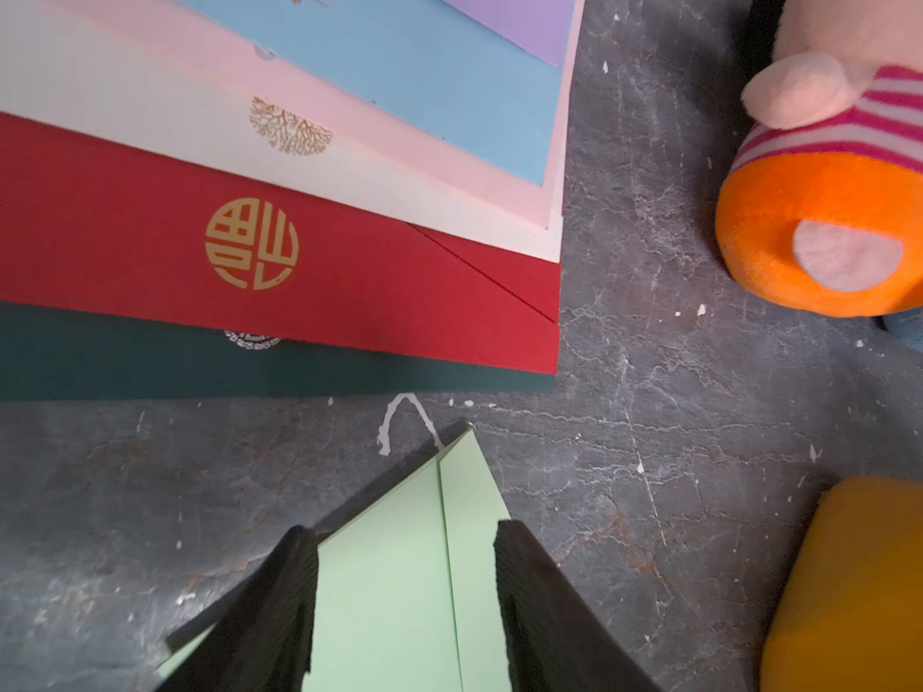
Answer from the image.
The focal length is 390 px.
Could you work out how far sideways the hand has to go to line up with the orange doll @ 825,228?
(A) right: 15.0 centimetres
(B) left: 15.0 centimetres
A
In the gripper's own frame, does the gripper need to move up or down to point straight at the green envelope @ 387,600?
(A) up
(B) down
B
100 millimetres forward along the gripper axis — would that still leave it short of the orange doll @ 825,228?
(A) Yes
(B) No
B
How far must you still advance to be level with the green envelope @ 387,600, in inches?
0.6 inches
